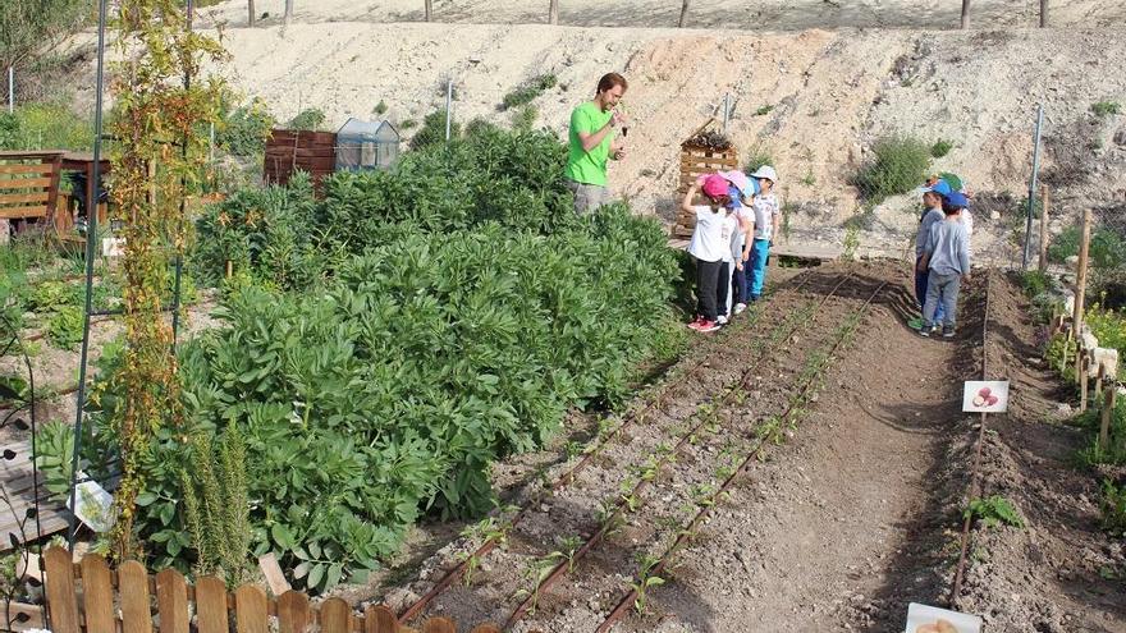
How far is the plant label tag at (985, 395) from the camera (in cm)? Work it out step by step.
Edges: (962, 396), (1008, 396)
True size ≈ 31.1 cm
Apparent size = 1008 - 962 = 46 px
Focal length ≈ 1210 px
Distance = focal length · true size / apparent size = 1210 · 31.1 / 46 = 818.1 cm
